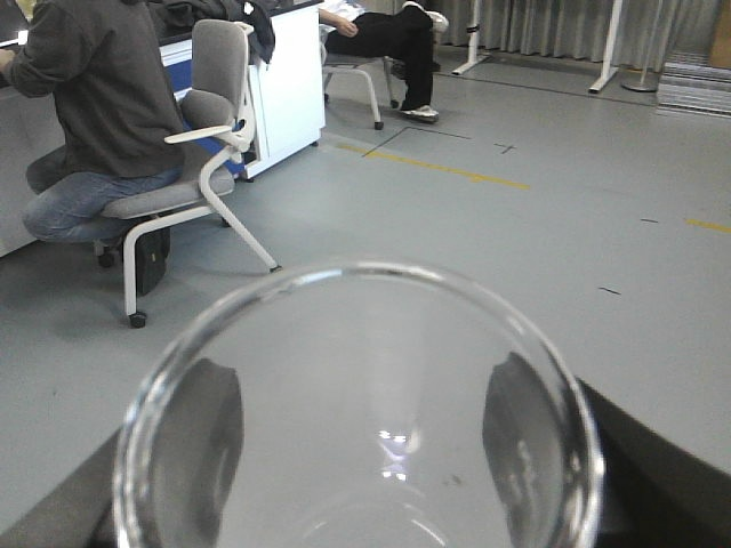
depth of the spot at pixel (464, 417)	4 inches
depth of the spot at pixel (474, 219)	98 inches
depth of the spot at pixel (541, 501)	3 inches
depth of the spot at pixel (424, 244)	91 inches
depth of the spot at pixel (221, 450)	4 inches
